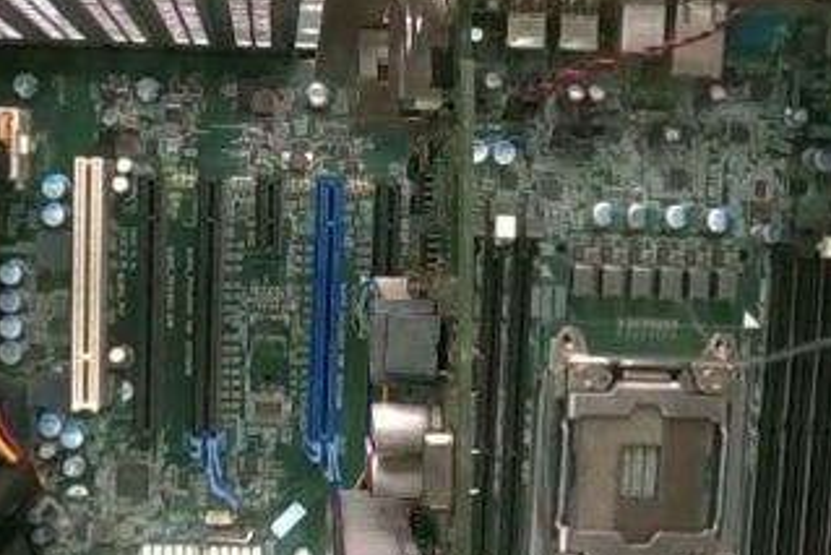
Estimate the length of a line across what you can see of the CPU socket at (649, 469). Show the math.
True size ≈ 7.6 cm
Endpoints: (534, 466), (740, 473)
Size in the image = sqrt((740 - 534)^2 + (473 - 466)^2) = 206 px
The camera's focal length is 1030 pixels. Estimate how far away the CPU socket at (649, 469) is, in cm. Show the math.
Distance from the camera = focal length * true size / size in the image = 1030 * 7.6 / 206 = 38.0 cm
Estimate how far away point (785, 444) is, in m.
0.37
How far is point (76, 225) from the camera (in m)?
0.34
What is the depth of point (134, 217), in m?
0.35
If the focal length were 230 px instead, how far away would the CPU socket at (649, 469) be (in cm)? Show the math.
Distance from the camera = focal length * true size / size in the image = 230 * 7.6 / 206 = 8.5 cm
